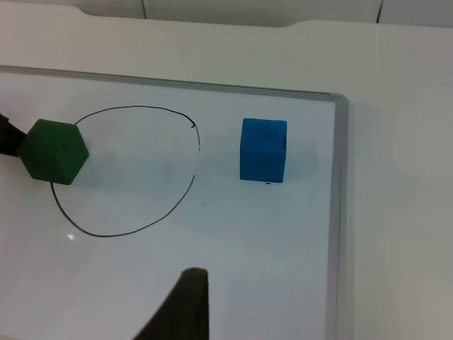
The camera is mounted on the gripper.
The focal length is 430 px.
Does the green cube at <52, 151> lie within pixel columns 0 to width / 2?
yes
Suppose a light puff of air blows the green cube at <52, 151> slightly toward the camera's left. Do the green cube at <52, 151> and the blue cube at <263, 137> end up further apart or closer together?
further apart
